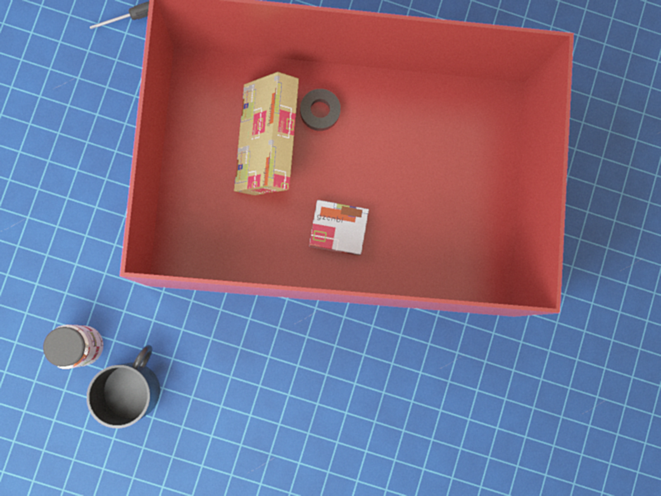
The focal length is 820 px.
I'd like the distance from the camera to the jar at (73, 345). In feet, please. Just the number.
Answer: 3.9
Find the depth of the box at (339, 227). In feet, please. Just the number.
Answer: 4.3
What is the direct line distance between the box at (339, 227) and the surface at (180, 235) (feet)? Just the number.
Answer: 0.8
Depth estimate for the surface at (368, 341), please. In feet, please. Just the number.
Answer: 4.4
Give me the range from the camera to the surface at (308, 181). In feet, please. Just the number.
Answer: 4.4
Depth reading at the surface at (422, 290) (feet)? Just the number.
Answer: 4.4
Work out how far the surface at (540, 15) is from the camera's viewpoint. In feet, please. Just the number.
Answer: 4.6
